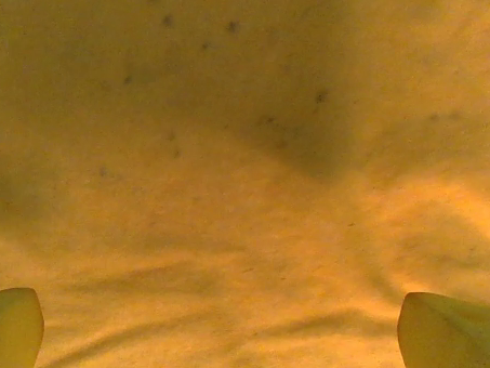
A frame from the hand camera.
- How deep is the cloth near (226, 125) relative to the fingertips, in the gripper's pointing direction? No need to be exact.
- 4 centimetres along the approach axis.
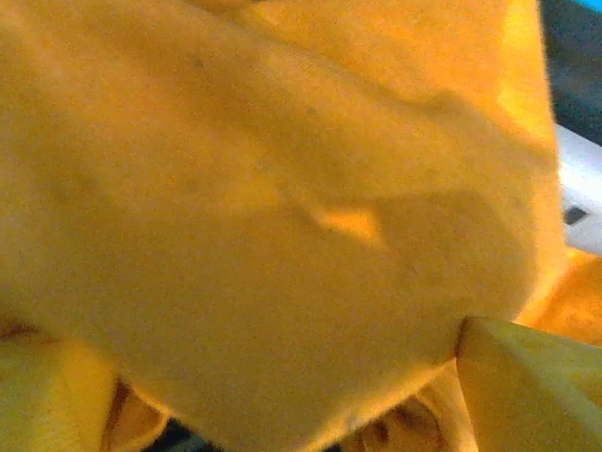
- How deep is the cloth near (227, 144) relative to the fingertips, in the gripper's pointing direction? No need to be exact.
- 1 centimetre along the approach axis.
